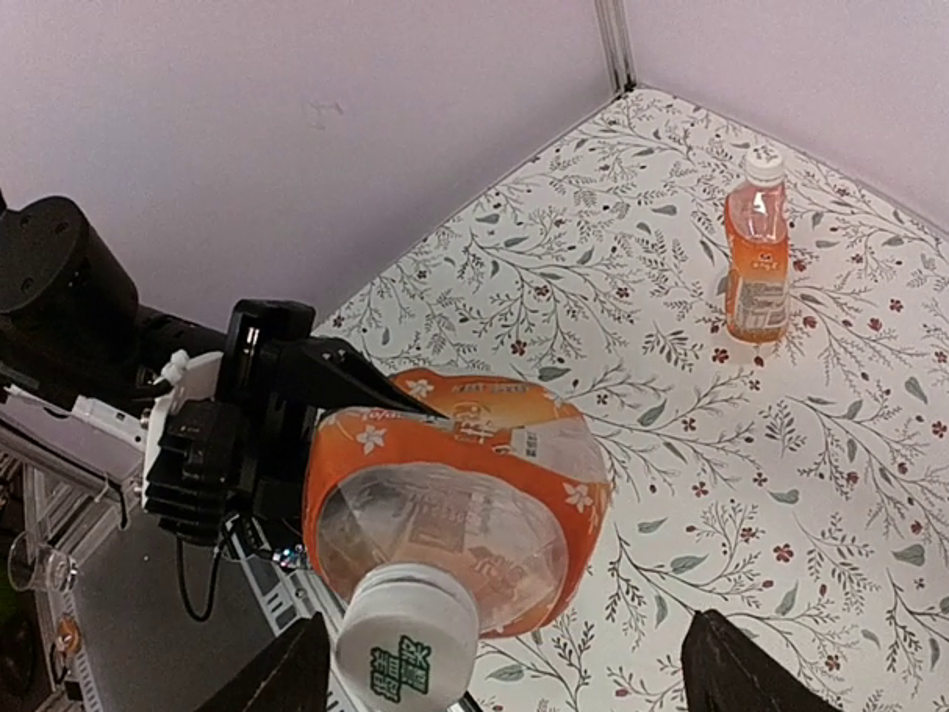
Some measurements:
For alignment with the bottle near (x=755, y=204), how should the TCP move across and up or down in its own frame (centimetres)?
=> 19.6 centimetres to the right; 5.0 centimetres up.
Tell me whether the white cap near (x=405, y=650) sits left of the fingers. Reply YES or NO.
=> YES.
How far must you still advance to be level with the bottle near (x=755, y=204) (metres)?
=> 0.320 metres.
